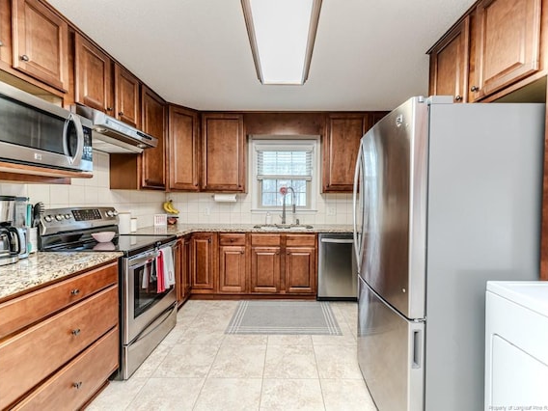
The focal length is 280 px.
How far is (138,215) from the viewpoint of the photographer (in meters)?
3.25

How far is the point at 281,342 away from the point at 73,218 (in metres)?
1.93

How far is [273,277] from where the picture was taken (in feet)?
11.0

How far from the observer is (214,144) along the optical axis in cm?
358

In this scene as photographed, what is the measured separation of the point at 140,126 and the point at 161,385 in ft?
7.15

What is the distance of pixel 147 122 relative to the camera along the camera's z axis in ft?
9.26

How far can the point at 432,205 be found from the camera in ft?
3.91

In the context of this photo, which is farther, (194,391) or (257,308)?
(257,308)

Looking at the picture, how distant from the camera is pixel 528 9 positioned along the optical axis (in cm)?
119

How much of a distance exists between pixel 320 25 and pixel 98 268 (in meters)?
1.99

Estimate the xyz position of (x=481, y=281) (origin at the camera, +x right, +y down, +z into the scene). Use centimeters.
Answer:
(91, 33, 119)

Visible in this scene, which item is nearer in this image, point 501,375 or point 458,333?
point 501,375

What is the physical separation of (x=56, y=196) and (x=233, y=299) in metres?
2.09

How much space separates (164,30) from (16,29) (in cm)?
74

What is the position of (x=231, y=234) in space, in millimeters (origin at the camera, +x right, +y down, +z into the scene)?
(-507, 351, 3360)

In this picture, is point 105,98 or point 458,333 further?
point 105,98

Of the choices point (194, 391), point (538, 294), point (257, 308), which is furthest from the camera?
point (257, 308)

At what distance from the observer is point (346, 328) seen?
104 inches

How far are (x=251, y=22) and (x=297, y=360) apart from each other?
2260 mm

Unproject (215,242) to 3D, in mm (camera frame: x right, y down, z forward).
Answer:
(-691, 443, 3364)

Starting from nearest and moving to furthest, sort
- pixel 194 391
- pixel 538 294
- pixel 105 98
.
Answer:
pixel 538 294 → pixel 194 391 → pixel 105 98

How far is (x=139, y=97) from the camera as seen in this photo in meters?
2.68

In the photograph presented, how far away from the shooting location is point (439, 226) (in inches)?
46.9
